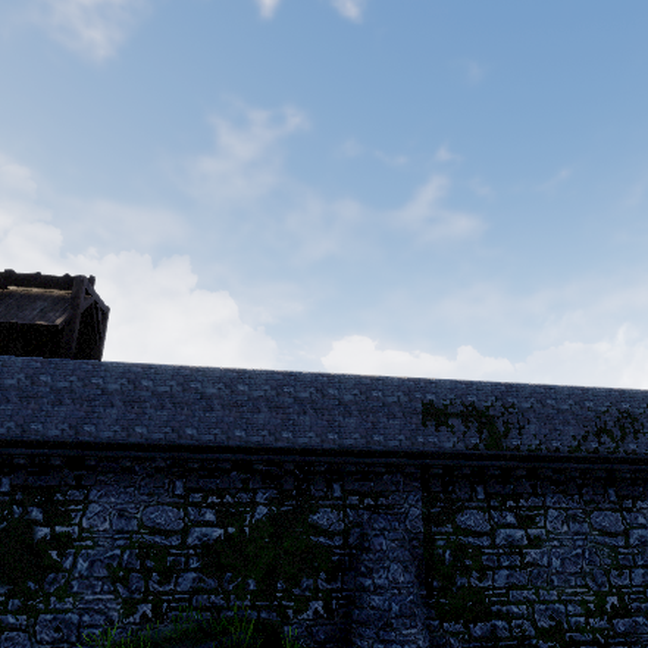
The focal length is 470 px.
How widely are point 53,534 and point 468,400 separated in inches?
541

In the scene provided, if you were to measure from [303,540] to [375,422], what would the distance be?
439 cm

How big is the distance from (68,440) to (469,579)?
1329 centimetres

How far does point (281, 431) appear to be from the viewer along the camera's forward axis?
591 inches

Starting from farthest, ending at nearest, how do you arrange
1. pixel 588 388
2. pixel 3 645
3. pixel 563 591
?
pixel 588 388 → pixel 563 591 → pixel 3 645

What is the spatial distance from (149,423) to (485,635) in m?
12.5

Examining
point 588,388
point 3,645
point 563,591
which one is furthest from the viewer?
point 588,388

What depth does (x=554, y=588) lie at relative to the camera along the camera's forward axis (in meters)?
14.8

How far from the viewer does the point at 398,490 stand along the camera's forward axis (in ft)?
50.3

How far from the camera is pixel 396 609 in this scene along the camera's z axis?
42.3 feet

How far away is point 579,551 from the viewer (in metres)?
15.4

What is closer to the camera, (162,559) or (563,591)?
(162,559)

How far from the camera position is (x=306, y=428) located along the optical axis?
15.1 metres

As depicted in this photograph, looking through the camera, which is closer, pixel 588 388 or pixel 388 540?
pixel 388 540

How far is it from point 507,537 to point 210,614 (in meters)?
9.81

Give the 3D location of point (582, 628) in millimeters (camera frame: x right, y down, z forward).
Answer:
(8429, 9979, 14501)

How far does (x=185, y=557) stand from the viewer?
1373cm

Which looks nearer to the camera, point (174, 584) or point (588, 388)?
point (174, 584)

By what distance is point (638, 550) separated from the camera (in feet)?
51.4

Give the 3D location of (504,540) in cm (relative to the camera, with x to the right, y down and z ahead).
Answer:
(606, 732, 1518)

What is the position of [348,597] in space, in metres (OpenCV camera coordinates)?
(0.77, 8.51, 13.92)

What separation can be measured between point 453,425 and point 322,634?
7727mm

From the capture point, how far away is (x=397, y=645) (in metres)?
12.3
